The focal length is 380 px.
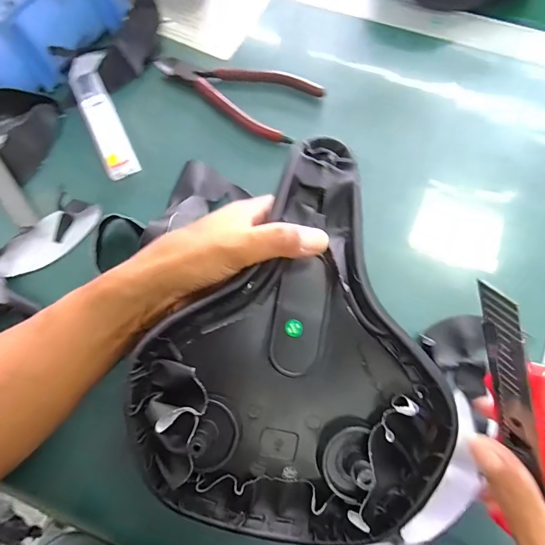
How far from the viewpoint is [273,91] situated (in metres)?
0.356

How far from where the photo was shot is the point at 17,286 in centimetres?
31.2

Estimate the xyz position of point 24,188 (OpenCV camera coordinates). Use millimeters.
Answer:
(-218, -75, 333)

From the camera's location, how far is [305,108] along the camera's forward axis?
351 millimetres

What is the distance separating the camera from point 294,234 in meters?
0.220

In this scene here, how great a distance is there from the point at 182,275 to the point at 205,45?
270 millimetres

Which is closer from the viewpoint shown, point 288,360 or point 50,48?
point 288,360

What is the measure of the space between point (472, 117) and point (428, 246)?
0.129 meters

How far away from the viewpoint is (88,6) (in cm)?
34.8

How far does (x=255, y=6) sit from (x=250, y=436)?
395 mm

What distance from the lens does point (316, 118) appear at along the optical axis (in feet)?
1.143

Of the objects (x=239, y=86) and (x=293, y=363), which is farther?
(x=239, y=86)

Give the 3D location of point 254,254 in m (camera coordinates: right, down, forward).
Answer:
(-0.010, -0.010, 0.220)

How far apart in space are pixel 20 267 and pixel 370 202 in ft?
1.002

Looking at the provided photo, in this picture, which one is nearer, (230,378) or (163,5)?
(230,378)

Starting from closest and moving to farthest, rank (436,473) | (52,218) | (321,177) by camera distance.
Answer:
(436,473) → (321,177) → (52,218)

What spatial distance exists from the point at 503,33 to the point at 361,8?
0.147 meters

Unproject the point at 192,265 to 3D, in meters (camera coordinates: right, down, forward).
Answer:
(-0.046, -0.004, 0.222)

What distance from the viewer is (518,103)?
35.0cm

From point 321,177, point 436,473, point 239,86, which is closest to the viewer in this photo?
point 436,473

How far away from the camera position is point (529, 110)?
1.144 feet

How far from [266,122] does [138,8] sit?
0.192m

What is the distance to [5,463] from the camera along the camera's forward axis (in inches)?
9.08
